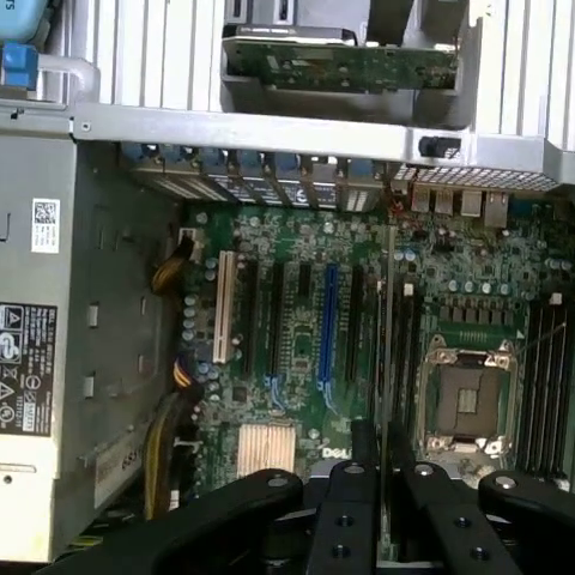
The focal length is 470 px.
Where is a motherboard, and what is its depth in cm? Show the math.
Location: (298, 296)
Edges: (180, 348), (564, 342)
Size in pixels = √((564 − 180)² + (348 − 342)²) = 384 px
Real size ≈ 30.6 cm
Depth = focal length × real size / size in pixels = 470 × 30.6 / 384 = 37.5 cm
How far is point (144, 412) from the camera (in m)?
0.33
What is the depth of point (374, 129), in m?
0.22
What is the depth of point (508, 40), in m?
0.39
